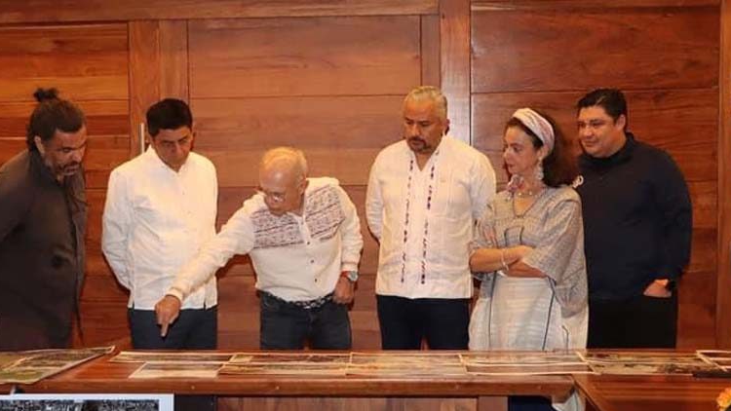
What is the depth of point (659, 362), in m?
3.467
